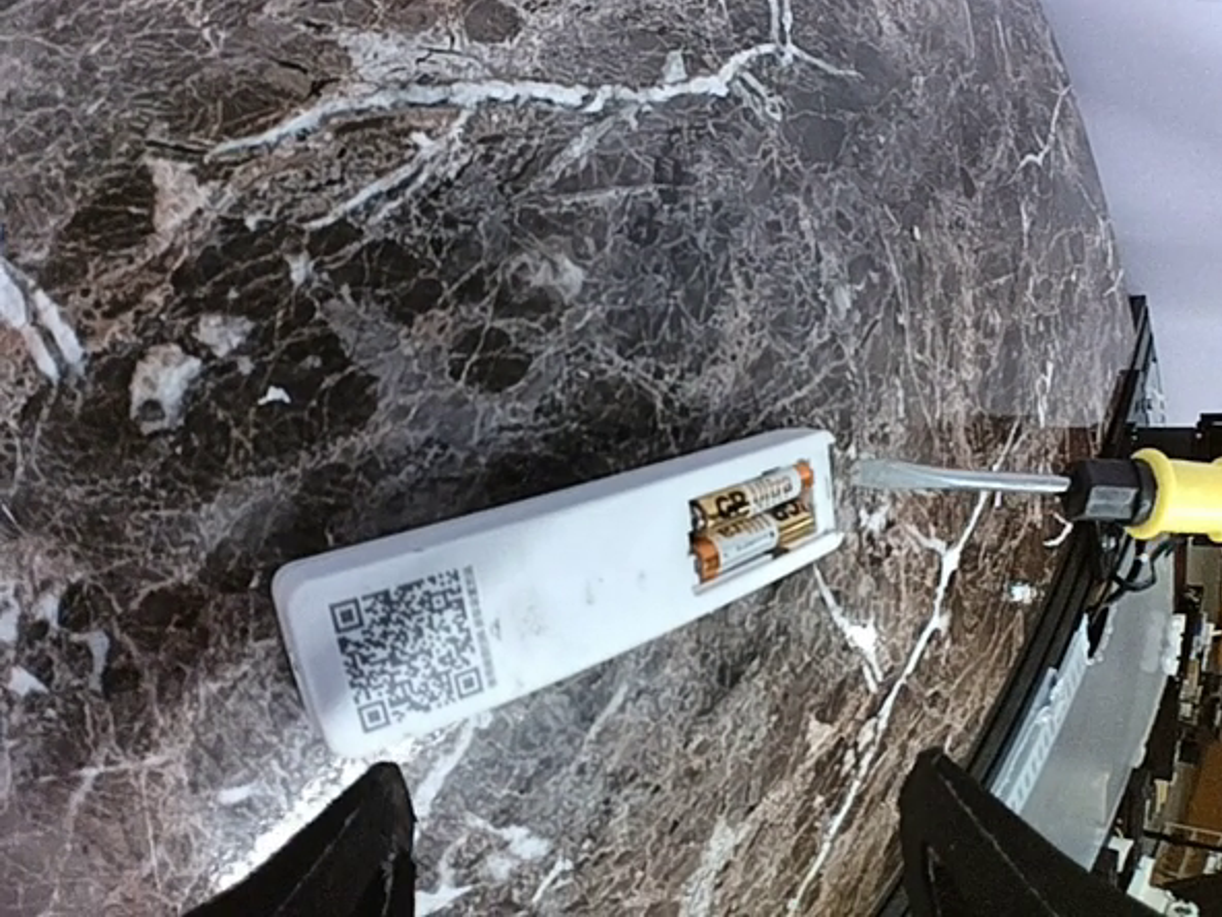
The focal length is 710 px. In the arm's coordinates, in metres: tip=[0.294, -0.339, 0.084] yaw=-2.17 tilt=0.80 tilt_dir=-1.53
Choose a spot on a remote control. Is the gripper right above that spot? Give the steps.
Remote control: pixel (560, 595)
Going straight down, the gripper lands at: (500, 706)
Offset right in the picture ≈ 0.015 m
Offset up in the picture ≈ 0.021 m
Picture right, in the arm's axes = (cos(yaw), sin(yaw)) = (cos(-2.17), sin(-2.17)) = (-0.564, -0.826)
Picture up, in the arm's axes = (-sin(yaw), cos(yaw)) = (0.826, -0.564)
Move = offset right × picture right + offset up × picture up = 0.015 × (-0.564, -0.826) + 0.021 × (0.826, -0.564) = (0.009, -0.024) m
Goal = tip + move = (0.294, -0.339) + (0.009, -0.024) = (0.303, -0.363) m
Distance to move = √(0.009² + (-0.024)²) = 0.026 m
Lined up (within 0.02 m)? 0.026 ≥ 0.02, so no
